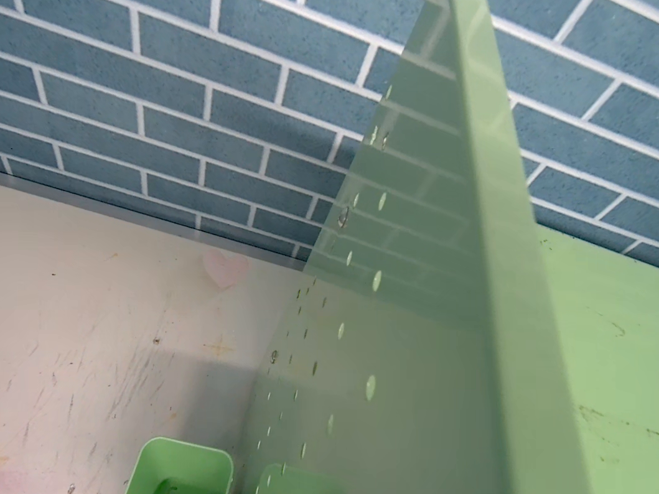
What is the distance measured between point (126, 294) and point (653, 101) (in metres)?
0.501

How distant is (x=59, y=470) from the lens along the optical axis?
325 millimetres

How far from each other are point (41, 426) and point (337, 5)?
0.395 meters

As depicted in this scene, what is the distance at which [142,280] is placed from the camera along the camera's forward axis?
44.1cm

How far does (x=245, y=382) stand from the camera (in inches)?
16.23

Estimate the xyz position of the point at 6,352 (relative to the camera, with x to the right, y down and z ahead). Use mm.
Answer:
(-290, 88, 363)

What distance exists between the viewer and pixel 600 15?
0.311 meters

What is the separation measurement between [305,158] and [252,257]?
0.448 ft

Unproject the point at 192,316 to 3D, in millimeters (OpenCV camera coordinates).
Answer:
(-145, 70, 435)

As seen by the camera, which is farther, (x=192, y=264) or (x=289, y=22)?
(x=192, y=264)

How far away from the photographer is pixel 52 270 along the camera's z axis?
16.48 inches

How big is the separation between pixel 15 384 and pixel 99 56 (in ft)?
0.903

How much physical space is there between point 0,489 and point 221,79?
357mm

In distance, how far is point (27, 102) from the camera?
41.3cm

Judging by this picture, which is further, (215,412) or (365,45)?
(215,412)

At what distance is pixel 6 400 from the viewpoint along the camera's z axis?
1.123 ft

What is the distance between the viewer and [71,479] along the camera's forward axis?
32.4cm

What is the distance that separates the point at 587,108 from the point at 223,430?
1.350ft

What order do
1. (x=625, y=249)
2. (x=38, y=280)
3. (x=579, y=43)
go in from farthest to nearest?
(x=625, y=249), (x=38, y=280), (x=579, y=43)

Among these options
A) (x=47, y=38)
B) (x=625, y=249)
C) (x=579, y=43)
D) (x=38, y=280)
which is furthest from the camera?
(x=625, y=249)

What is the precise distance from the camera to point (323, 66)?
0.359 meters

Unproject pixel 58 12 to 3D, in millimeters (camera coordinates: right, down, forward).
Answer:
(-219, -175, 347)
